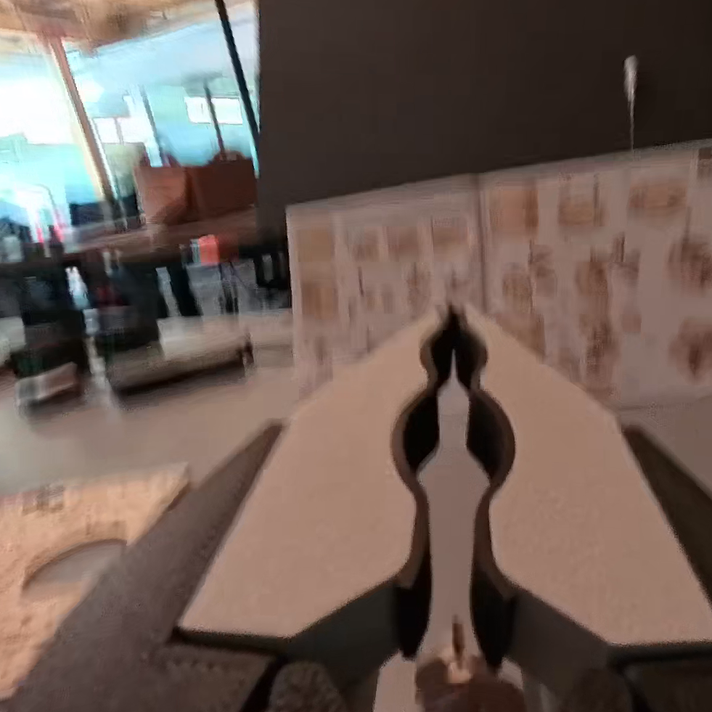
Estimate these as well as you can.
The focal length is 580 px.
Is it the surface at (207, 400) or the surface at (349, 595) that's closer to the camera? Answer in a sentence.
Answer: The nearer one is the surface at (349, 595).
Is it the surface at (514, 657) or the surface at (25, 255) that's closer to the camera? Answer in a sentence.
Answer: The nearer one is the surface at (514, 657).
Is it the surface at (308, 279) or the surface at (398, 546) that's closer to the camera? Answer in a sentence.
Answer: The nearer one is the surface at (398, 546).
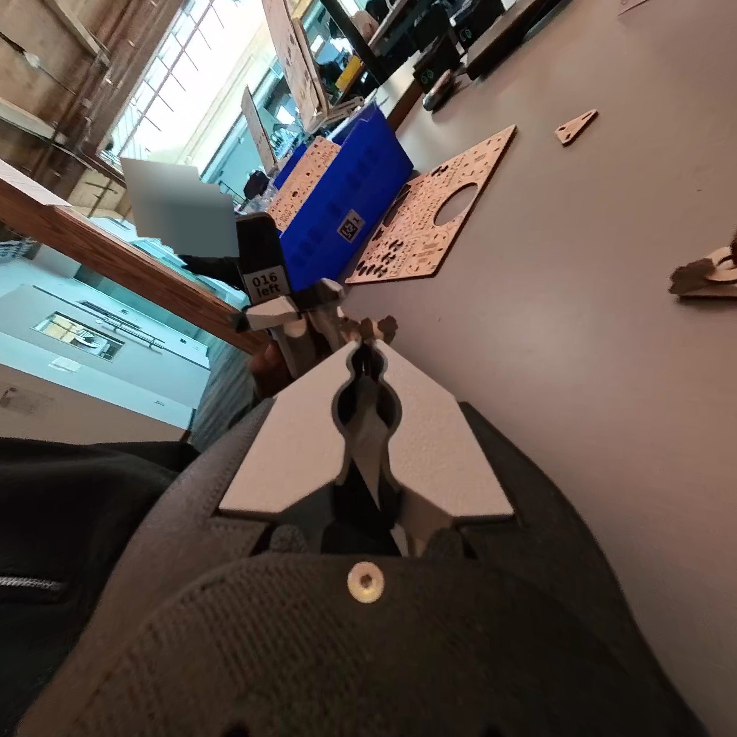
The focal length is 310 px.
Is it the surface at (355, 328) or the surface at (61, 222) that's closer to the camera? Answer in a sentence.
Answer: The nearer one is the surface at (355, 328).
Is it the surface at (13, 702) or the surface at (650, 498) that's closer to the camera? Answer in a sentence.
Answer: The nearer one is the surface at (650, 498).
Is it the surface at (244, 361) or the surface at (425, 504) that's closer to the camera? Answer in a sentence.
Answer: The nearer one is the surface at (425, 504).
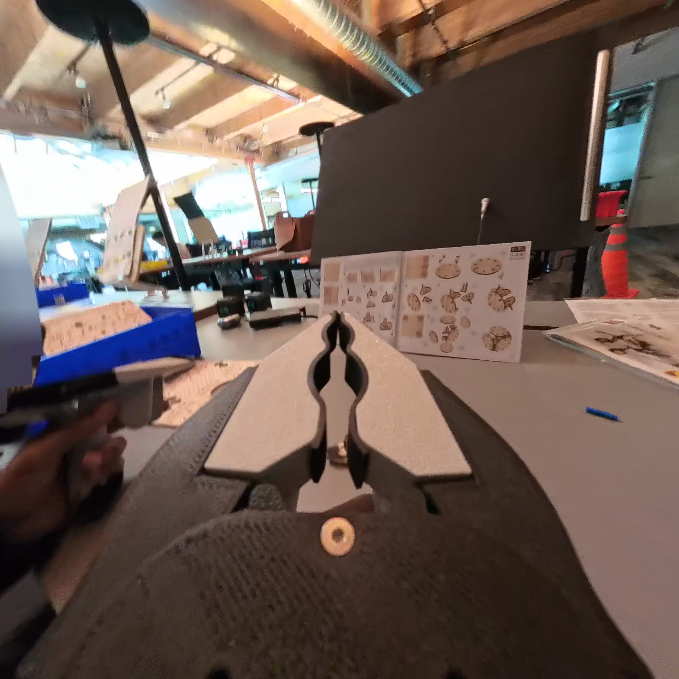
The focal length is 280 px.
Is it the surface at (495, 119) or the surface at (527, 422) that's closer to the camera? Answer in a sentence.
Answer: The nearer one is the surface at (527, 422).
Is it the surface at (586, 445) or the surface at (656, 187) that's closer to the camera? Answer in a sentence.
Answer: The nearer one is the surface at (586, 445).
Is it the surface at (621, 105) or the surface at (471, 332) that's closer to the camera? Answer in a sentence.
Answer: The nearer one is the surface at (471, 332).
